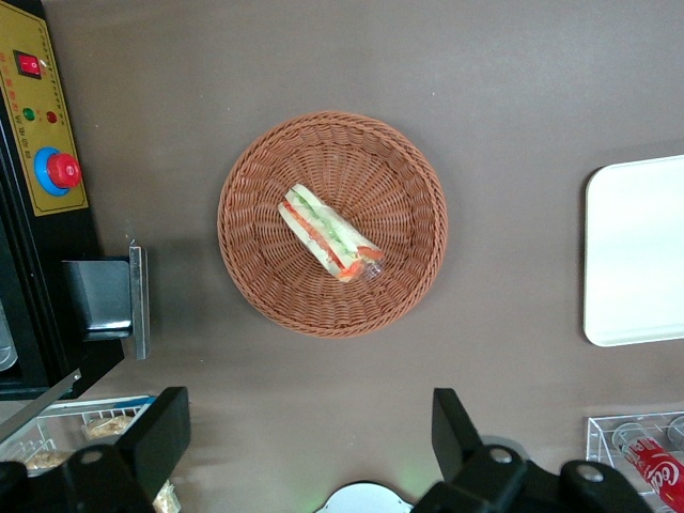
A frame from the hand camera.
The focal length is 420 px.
| the basket width estimate (inches) | 11.5 |
| estimated 3D distance, the sandwich near [327, 232] to the basket near [413, 203] (inches) | 5.3 |
